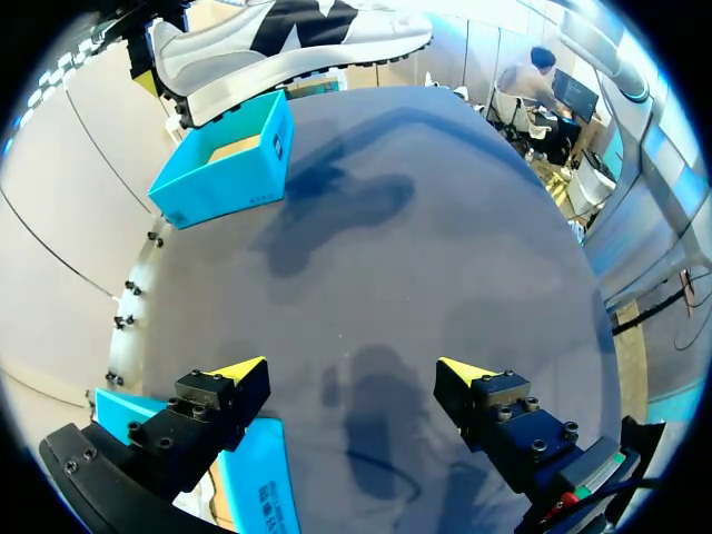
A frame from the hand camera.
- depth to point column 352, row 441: 25 cm
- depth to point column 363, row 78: 169 cm
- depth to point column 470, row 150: 50 cm
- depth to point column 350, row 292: 35 cm
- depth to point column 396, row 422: 26 cm
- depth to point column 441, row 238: 38 cm
